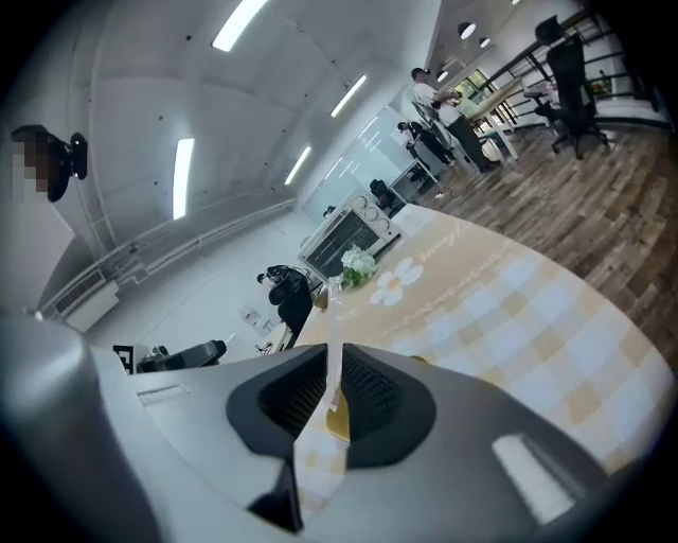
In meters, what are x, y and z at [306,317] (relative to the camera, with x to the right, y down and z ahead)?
(-0.266, 0.484, 1.419)

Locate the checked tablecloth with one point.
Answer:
[530,329]

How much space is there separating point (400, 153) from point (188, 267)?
18.367 ft

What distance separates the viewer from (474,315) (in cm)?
17.9

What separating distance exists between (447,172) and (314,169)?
12.330ft

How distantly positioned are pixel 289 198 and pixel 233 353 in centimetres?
522.3

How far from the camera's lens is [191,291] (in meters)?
2.322

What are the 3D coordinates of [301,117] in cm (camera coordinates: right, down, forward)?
(-87.4, -379.1, 318.1)

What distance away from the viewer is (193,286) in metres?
2.387

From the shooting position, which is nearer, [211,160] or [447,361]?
[447,361]

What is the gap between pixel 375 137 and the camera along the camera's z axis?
355.3 centimetres

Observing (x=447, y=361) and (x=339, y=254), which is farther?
(x=339, y=254)

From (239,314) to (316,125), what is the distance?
5309mm

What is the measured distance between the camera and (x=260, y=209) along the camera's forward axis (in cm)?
423.7

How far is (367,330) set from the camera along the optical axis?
14.51 inches

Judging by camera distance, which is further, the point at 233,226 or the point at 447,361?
the point at 233,226

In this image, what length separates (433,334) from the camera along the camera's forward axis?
216mm

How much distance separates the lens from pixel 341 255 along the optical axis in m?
0.703
